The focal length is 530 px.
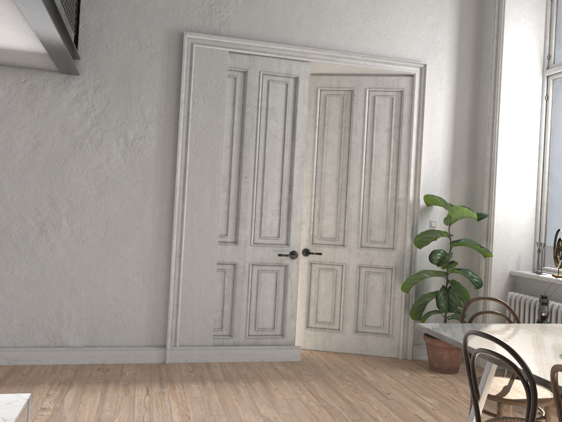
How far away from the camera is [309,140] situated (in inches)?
214

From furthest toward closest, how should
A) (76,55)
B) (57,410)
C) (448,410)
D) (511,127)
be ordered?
(511,127) → (76,55) → (448,410) → (57,410)

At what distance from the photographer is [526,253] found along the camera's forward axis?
5.18 meters

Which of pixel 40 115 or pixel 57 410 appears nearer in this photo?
pixel 57 410

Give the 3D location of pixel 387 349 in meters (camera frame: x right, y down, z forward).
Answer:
(1.06, 1.38, 5.28)

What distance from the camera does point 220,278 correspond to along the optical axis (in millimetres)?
4844

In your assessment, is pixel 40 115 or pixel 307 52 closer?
pixel 40 115

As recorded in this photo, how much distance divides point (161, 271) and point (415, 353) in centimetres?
261

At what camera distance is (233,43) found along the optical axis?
480 centimetres

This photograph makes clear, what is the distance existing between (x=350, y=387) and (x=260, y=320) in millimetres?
1085

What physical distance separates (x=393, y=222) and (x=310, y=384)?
1859 mm

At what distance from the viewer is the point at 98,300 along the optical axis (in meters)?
4.54

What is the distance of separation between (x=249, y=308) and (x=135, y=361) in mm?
1101

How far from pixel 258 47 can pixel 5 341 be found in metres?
3.35

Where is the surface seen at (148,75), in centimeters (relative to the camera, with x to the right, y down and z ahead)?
(-116, -119, 463)

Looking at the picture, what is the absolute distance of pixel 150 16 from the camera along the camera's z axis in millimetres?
4626

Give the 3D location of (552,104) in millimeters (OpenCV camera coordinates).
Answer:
(2612, -1025, 5122)

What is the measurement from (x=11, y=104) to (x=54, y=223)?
3.40 ft

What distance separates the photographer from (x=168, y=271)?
4689 mm

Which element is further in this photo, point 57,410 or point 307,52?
point 307,52

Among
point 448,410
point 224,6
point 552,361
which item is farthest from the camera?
point 224,6

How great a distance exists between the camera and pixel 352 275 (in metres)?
5.34

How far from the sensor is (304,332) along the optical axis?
5.41 metres
